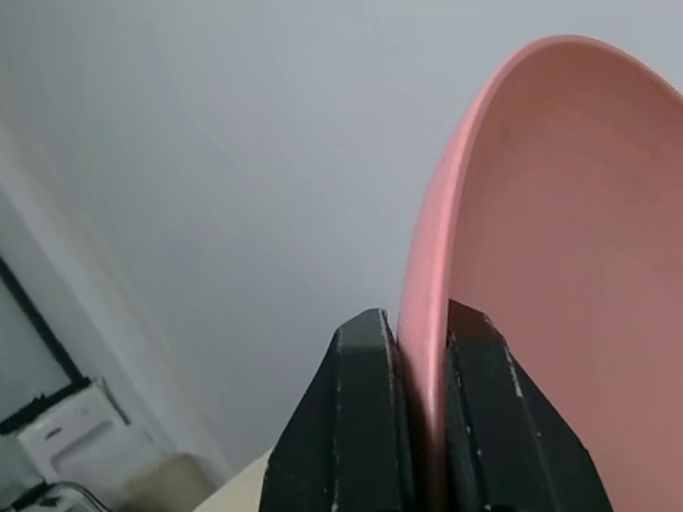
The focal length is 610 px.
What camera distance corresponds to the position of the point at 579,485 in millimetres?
61

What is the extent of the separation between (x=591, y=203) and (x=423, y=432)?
12.0 centimetres

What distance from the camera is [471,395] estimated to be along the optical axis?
0.067 meters

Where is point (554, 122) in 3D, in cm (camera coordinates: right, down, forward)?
(5.3, -3.3, 15.1)

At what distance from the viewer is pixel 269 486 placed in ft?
0.202

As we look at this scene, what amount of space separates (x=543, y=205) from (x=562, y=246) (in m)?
0.013

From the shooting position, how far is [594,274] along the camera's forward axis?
0.165m

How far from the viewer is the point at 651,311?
0.587ft

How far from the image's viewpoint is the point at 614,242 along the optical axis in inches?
6.86

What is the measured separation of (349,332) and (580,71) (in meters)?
0.103

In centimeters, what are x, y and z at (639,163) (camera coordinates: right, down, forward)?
(8.7, -2.7, 17.7)

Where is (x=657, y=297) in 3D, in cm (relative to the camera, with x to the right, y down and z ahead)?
(9.6, 1.3, 18.2)

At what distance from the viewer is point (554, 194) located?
0.512 feet

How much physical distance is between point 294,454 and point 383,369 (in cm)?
1.4

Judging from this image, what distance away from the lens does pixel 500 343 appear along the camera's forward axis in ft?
0.240

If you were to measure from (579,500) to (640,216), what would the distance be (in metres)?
0.143

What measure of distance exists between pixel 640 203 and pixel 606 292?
0.033m

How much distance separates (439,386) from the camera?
0.236 ft
